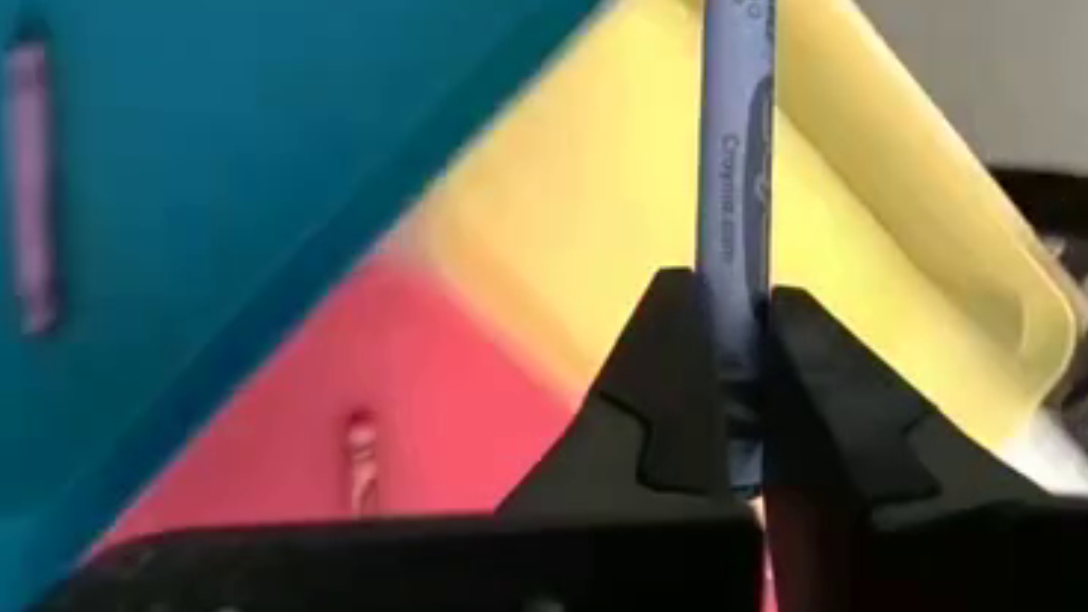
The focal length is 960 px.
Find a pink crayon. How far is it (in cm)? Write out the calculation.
Position in the image: (28, 60)
Edge pixels: (25, 22), (36, 332)
Span in the image = √((36 − 25)² + (332 − 22)²) = 310 px
True span ≈ 8.6 cm
Distance from the camera = focal length × true span ÷ span in the image = 960 × 8.6 ÷ 310 = 26.6 cm
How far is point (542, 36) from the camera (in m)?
0.30
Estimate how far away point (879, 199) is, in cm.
33.0
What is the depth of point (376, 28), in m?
0.29
